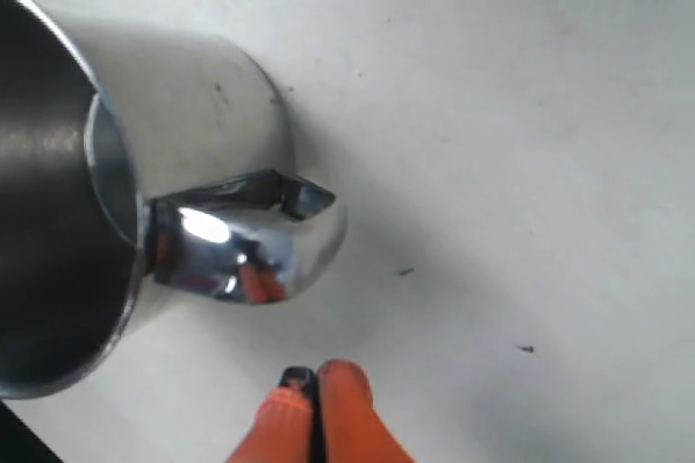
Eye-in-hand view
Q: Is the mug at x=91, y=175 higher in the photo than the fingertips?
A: Yes
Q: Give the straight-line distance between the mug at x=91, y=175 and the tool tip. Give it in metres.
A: Roughly 0.119 m
